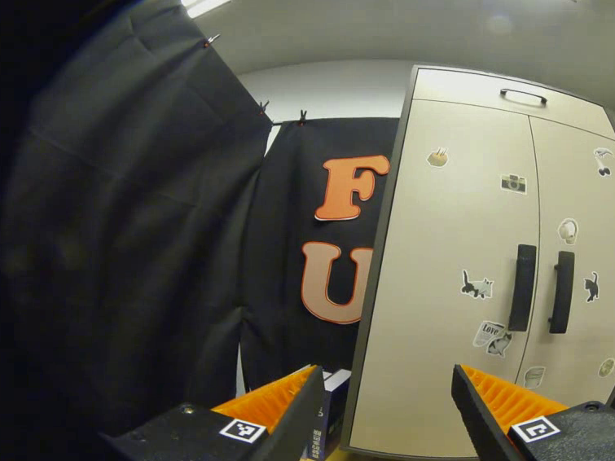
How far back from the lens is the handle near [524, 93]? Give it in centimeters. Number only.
35.9

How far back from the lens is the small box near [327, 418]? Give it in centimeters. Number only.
41.6

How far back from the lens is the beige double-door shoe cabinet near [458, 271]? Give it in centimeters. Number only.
34.5

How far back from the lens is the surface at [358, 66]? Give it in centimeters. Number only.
186.8

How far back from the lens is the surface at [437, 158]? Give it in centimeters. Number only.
40.8

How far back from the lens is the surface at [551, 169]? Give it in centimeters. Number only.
29.9

